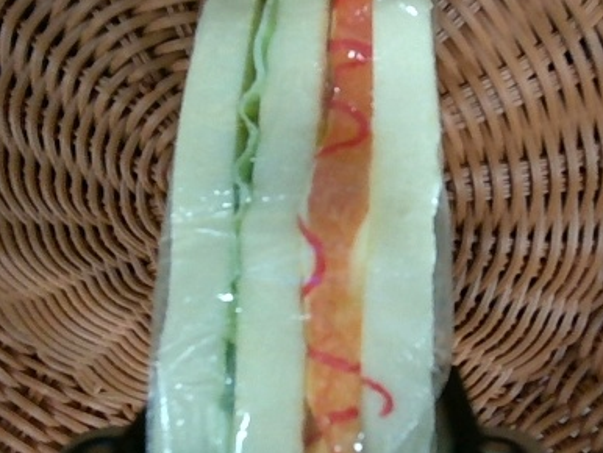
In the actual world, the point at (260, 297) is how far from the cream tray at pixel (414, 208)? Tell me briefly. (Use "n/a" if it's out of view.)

n/a

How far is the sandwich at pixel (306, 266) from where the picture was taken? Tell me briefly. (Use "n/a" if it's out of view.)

About 10.5 centimetres.

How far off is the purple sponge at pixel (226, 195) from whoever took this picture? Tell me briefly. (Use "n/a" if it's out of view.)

n/a

